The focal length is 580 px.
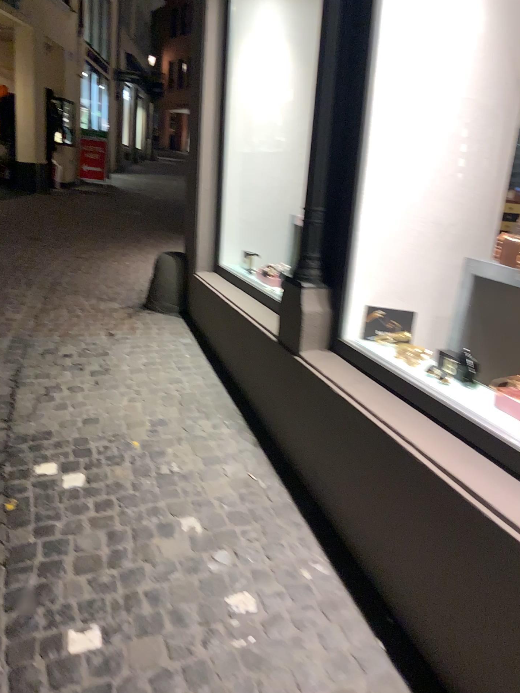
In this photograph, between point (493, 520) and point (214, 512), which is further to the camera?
point (214, 512)

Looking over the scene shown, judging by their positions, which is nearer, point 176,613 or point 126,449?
point 176,613

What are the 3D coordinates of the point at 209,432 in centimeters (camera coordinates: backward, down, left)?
(-286, 42, 25)

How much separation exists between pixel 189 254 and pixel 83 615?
10.1ft

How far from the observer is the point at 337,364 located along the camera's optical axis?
2.42m

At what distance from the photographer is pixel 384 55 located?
222cm

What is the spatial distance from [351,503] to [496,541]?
0.73m

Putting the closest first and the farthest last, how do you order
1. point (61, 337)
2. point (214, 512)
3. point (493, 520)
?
point (493, 520)
point (214, 512)
point (61, 337)

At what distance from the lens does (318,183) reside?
241cm

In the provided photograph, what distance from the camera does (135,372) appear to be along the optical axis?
3498 millimetres

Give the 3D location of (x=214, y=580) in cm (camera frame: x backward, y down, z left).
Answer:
(-190, 76, 15)

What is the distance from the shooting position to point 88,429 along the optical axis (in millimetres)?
2808

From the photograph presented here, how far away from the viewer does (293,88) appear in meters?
4.13

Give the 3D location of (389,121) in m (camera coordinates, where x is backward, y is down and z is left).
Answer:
(-2.28, -0.89, -0.51)

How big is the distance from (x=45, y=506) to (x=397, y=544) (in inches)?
51.2

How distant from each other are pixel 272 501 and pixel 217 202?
8.35 feet

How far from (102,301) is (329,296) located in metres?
2.57

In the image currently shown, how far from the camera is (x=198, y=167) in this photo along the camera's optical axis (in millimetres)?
4139

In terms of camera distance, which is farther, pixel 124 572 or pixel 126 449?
pixel 126 449

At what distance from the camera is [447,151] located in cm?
239

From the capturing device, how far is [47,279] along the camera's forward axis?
4857 mm

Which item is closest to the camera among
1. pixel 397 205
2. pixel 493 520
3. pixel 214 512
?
pixel 493 520

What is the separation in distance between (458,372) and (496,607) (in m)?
1.34
